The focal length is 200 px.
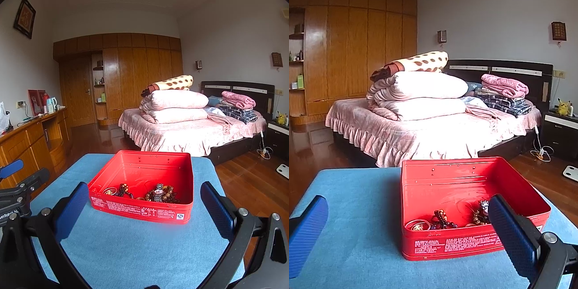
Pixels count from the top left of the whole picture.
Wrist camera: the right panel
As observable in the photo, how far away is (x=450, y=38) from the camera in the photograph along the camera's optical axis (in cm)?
322.8

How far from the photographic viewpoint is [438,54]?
4.585 ft

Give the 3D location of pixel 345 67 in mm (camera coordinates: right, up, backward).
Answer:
(-1517, 1348, -3085)

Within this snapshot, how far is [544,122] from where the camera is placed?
205.5 cm

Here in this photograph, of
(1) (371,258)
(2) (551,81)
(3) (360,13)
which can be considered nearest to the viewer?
(1) (371,258)

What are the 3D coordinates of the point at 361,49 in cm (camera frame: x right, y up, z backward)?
(-126.9, 173.6, -316.8)

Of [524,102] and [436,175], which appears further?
[524,102]

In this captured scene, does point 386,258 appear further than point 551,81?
No

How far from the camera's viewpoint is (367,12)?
9.776 ft

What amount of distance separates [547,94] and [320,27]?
11.829 feet

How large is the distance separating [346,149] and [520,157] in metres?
1.928

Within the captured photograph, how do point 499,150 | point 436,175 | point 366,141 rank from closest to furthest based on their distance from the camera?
point 436,175, point 366,141, point 499,150

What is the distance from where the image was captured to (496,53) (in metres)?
2.681

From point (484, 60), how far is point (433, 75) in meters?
1.877

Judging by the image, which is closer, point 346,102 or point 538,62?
point 346,102

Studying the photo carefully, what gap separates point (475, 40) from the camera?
2.878m

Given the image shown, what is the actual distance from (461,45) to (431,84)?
2254 mm

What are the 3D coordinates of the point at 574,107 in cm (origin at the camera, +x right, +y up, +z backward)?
(178.7, 43.7, -202.7)

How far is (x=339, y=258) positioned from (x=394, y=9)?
13.897 ft

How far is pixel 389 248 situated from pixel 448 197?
189 millimetres

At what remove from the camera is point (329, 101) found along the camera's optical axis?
120.92 inches

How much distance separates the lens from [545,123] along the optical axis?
2045mm

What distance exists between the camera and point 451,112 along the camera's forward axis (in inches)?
59.42
